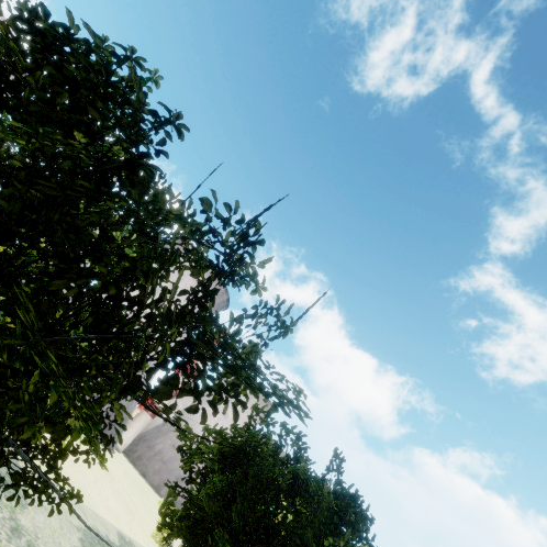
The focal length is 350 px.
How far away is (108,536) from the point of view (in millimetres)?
22827

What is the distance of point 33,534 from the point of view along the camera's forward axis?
45.4 feet

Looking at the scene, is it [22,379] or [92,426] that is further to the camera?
[22,379]

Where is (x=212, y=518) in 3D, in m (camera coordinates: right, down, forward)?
(-2.06, 8.09, 11.04)

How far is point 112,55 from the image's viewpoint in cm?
386

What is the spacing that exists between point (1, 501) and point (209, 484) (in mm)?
9547

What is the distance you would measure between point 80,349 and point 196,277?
2488 millimetres

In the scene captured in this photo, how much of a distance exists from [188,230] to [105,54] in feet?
14.9

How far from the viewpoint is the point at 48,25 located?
11.9 ft

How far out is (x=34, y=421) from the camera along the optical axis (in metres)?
3.89

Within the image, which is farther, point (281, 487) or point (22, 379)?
point (281, 487)

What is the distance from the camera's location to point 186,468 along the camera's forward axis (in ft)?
41.8

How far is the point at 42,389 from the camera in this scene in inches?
170

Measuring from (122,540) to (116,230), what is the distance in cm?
3094

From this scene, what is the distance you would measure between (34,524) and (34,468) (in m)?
15.4

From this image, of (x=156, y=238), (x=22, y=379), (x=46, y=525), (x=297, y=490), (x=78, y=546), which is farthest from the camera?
(x=78, y=546)

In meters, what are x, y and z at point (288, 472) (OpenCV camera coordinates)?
(0.54, 8.26, 14.19)

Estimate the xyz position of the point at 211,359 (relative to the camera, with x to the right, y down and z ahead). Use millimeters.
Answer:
(-805, 1097, 4332)

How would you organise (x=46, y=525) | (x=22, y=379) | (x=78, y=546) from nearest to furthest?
(x=22, y=379) → (x=46, y=525) → (x=78, y=546)

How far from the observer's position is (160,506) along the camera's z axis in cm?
1791

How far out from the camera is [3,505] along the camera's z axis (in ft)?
44.3

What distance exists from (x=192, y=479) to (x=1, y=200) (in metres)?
12.4

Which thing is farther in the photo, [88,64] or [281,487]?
[281,487]
